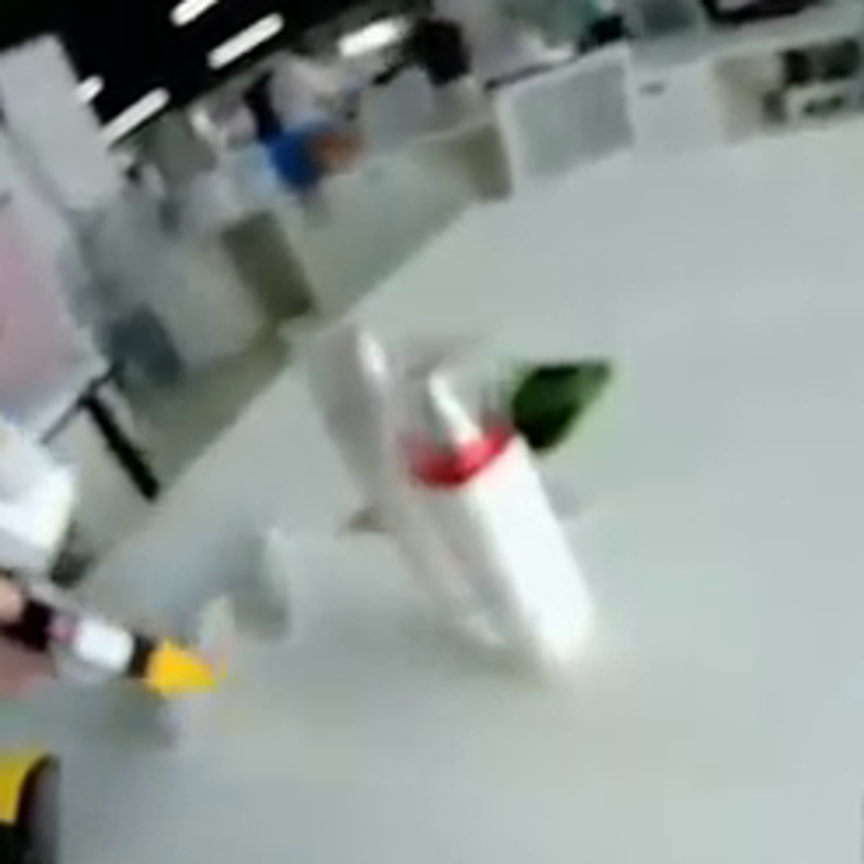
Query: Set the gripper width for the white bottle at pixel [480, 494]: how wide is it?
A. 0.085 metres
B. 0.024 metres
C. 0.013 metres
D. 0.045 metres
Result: D
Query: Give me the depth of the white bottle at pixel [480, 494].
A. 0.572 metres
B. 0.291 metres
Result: B
